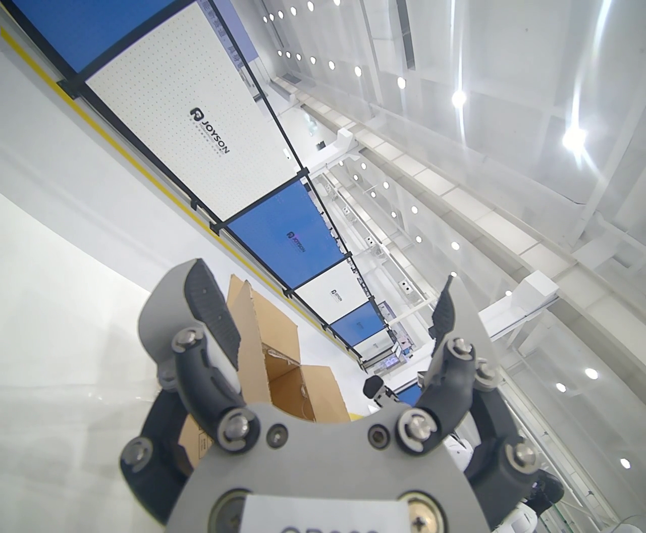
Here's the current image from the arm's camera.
Prompt: Depth of the surface at (307, 342) from the viewer? Use m.
Response: ~3.41 metres

Prompt: What is the depth value of the surface at (308, 406)? Use m.
Response: ~0.59 metres

Prompt: In this picture, how far from the camera is the surface at (349, 387)? Use m.
Response: ~4.08 metres

Prompt: Identify the one closer to the camera: the surface at (415, 173) or the surface at (201, 192).
Response: the surface at (201, 192)

Prompt: Camera-to-surface at (474, 49) range? Use m.
Response: ~5.96 metres

Prompt: Please compute the straight-line distance between the surface at (308, 406) and the surface at (474, 49). Use m.
Response: ~9.07 metres

Prompt: From the camera, how far is the surface at (294, 77)? Use m.
Response: ~12.50 metres

Prompt: Please compute the straight-line distance between the surface at (415, 173) and the surface at (294, 77). Use m.
Response: ~8.82 metres

